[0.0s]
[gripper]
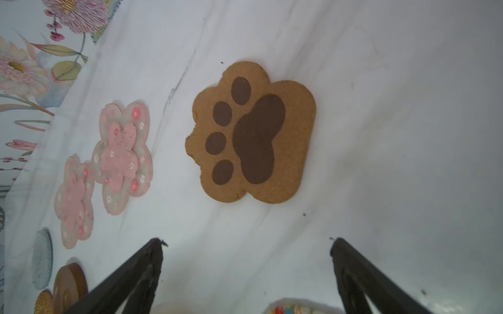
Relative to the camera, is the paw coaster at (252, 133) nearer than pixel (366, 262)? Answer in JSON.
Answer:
{"result": false}
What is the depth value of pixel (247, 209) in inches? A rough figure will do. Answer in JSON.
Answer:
{"result_in": 6}
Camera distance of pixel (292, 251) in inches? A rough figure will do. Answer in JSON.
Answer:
{"result_in": 5}
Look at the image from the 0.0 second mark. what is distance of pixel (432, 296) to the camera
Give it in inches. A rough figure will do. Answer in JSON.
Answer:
{"result_in": 4}
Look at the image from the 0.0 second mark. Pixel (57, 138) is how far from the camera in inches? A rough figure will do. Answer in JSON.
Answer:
{"result_in": 15}
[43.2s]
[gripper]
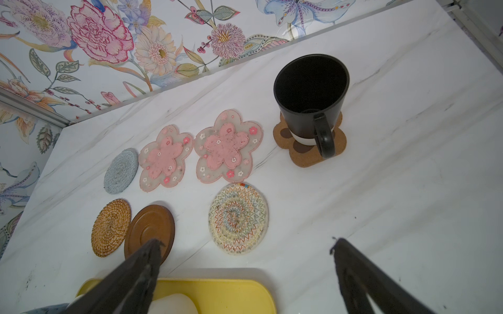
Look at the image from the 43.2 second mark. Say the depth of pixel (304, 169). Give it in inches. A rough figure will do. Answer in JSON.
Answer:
{"result_in": 11}
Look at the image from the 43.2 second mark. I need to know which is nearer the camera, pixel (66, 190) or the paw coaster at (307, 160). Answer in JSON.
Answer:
{"result": "paw coaster at (307, 160)"}
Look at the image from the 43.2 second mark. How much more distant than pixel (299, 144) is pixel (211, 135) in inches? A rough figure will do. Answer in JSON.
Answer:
{"result_in": 3}
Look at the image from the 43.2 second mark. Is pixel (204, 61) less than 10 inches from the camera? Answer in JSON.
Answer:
{"result": false}
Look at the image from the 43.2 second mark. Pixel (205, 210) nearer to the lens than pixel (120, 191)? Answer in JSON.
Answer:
{"result": true}
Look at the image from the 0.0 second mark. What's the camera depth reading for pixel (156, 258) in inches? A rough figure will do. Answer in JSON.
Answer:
{"result_in": 4}
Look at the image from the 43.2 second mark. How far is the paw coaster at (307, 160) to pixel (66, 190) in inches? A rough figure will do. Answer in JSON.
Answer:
{"result_in": 26}
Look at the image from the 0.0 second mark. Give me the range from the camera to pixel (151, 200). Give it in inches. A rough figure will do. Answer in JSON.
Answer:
{"result_in": 8}
